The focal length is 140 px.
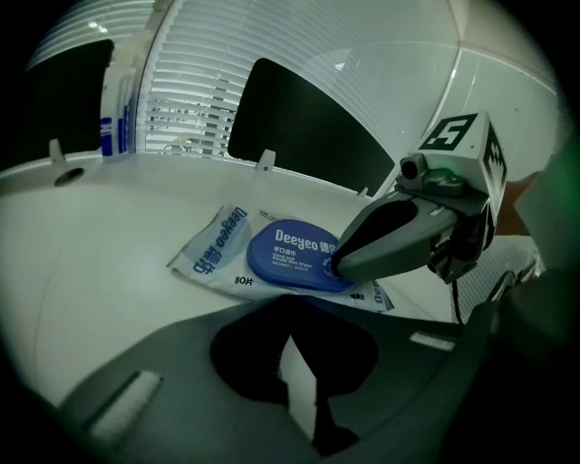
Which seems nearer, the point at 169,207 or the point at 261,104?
the point at 169,207

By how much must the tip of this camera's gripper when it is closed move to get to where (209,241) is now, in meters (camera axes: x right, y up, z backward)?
(-0.081, 0.044, -0.003)

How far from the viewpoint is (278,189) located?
27.8 centimetres

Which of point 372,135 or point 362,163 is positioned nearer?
point 372,135

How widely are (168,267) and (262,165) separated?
0.321 metres

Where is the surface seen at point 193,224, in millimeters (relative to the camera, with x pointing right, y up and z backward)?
(-102, 7, -126)

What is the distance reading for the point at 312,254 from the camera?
4.92 inches

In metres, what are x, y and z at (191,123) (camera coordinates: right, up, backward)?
(-0.221, 0.240, -0.218)

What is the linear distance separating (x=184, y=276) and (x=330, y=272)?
0.119 m

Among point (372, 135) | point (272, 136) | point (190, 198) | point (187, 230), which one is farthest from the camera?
point (372, 135)

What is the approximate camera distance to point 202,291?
8.6 centimetres

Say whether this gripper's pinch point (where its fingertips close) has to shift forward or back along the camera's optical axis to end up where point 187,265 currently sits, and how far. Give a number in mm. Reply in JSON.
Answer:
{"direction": "back", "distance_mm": 21}

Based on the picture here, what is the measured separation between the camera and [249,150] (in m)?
0.296

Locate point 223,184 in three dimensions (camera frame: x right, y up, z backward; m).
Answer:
(-0.113, 0.078, -0.210)

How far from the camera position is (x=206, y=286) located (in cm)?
8.9

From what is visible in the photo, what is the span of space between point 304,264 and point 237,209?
0.100 m

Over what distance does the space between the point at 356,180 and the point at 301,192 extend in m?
0.383

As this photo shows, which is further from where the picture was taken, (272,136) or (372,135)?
(372,135)

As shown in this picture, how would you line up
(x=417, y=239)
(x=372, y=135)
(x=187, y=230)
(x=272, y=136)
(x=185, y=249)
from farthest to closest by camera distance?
(x=372, y=135) > (x=272, y=136) > (x=187, y=230) > (x=185, y=249) > (x=417, y=239)

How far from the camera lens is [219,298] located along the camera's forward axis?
0.288 feet

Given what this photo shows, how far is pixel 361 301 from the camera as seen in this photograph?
117 mm

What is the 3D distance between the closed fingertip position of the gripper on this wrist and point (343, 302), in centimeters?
4.1

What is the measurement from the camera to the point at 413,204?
9.6 centimetres

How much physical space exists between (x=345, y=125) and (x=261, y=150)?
274 millimetres

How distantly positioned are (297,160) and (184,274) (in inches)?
15.30

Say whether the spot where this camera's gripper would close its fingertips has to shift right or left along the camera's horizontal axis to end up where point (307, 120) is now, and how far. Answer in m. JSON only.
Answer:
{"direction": "right", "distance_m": 0.036}

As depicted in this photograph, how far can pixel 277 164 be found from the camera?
35.8cm
